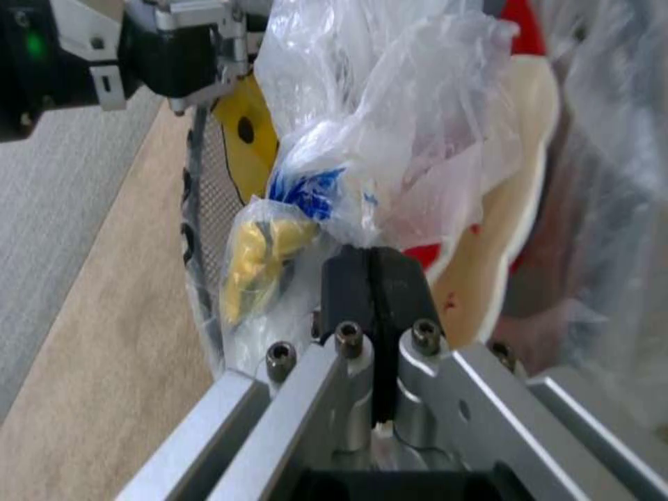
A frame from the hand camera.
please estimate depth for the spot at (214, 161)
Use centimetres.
20.4cm.
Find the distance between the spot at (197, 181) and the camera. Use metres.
0.193m.
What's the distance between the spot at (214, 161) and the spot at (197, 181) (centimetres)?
1.7cm.
